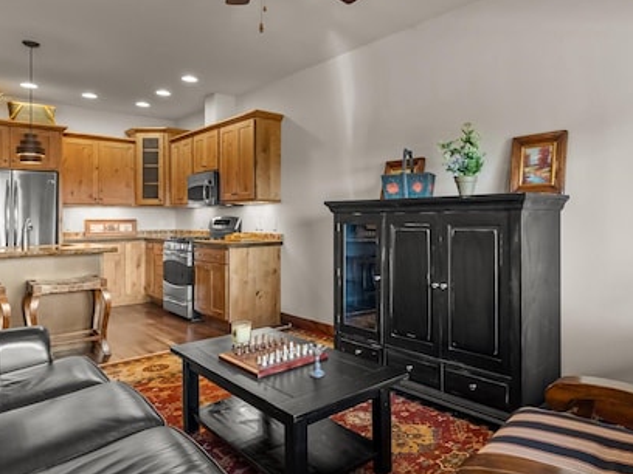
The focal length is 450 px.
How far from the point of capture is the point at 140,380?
11.9 feet

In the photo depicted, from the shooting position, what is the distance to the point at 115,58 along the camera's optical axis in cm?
472

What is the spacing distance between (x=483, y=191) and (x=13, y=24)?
4001 millimetres

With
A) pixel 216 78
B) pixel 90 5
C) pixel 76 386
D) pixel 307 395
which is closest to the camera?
pixel 307 395

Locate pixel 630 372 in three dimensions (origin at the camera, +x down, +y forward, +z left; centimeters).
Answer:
(79, 244, -182)

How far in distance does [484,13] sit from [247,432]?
10.2 feet

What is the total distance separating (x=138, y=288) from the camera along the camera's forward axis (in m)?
6.86

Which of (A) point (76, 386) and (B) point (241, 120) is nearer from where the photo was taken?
(A) point (76, 386)

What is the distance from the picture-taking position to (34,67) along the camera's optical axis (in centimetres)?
513

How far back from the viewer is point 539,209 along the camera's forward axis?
251 cm

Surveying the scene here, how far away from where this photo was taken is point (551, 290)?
266cm

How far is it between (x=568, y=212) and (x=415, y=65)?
1.78 meters

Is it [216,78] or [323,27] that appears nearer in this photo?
[323,27]

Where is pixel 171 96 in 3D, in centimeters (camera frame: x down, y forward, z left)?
(-185, 618, 185)

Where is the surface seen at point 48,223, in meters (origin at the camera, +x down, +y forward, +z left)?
(-0.18, 6.01, 3.17)

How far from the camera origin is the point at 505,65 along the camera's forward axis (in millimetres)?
2985

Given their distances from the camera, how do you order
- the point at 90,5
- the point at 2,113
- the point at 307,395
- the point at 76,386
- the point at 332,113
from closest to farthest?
the point at 307,395 → the point at 76,386 → the point at 90,5 → the point at 332,113 → the point at 2,113

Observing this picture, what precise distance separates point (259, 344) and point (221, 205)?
3779 mm

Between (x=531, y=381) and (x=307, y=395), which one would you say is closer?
(x=307, y=395)

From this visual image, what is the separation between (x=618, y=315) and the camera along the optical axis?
2.49 m

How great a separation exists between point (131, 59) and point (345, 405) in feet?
13.8

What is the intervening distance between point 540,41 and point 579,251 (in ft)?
4.62

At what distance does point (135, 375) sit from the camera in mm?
3731
